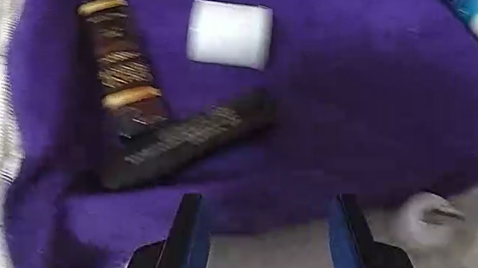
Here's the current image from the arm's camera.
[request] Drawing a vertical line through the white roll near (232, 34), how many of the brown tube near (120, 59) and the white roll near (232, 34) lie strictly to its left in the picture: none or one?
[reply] One
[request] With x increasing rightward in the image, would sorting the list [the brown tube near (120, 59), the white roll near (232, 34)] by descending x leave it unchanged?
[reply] No
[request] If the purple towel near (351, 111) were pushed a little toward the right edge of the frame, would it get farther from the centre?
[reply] Yes
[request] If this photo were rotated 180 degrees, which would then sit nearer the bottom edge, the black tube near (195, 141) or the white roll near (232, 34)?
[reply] The white roll
